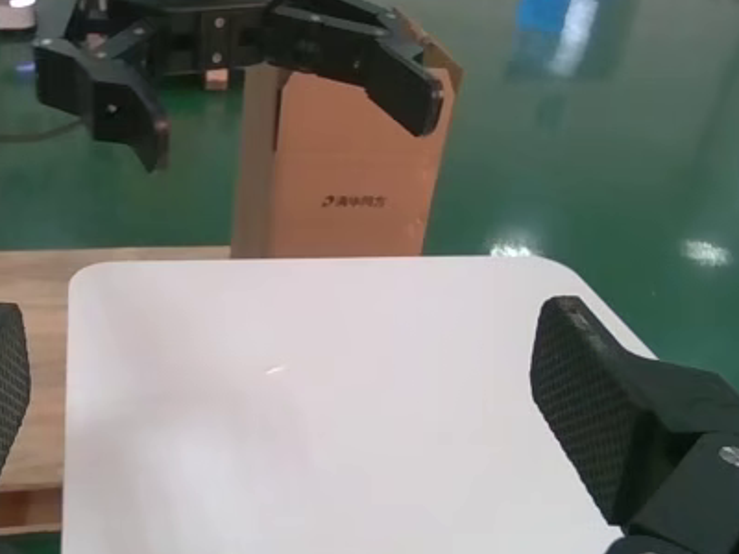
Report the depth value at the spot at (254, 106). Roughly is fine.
Looks like 137 cm.

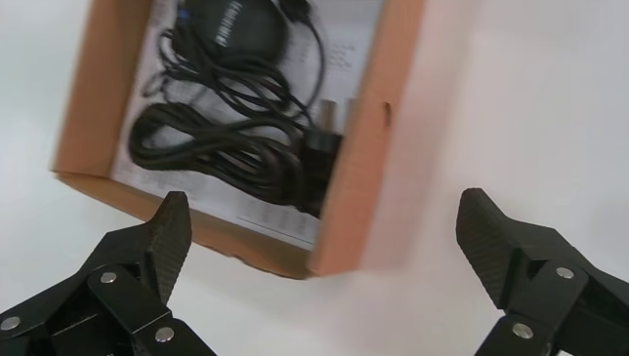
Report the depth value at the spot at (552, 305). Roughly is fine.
Looks like 9 cm.

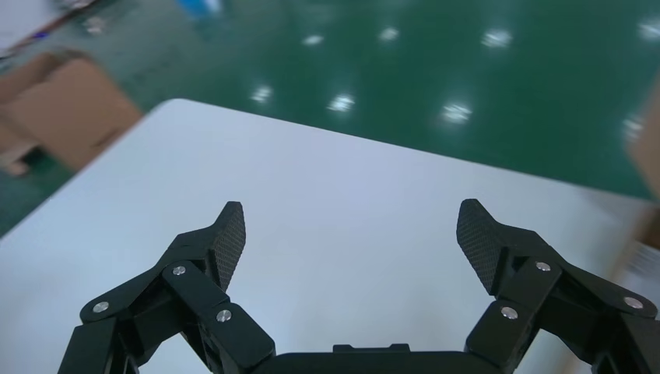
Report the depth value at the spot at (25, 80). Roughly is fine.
Looks like 127 cm.

